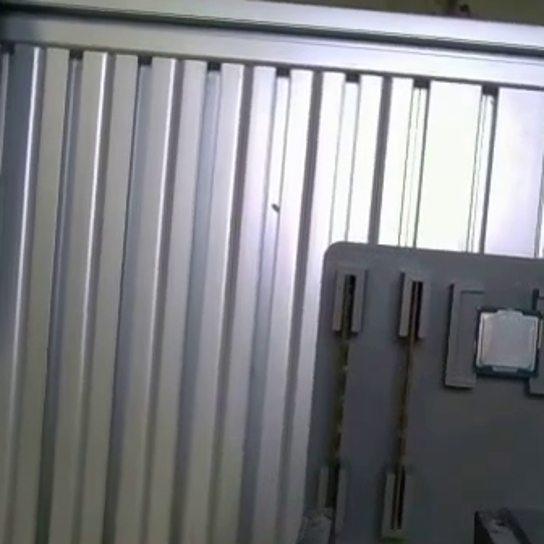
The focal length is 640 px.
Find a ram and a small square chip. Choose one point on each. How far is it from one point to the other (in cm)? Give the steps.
Ram: pixel (402, 421), depth ≈ 36.1 cm
Small square chip: pixel (504, 344), depth ≈ 35.1 cm
Gap in the image plane ≈ 7.1 cm
Depth gap = 36.1 − 35.1 = 1.0 cm
Straight-line distance = √(gap in the image plane² + depth gap²) = √(7.1² + 1.0²) = 7.2 cm
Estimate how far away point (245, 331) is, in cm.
37.0
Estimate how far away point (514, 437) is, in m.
0.365
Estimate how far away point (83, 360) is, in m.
0.371
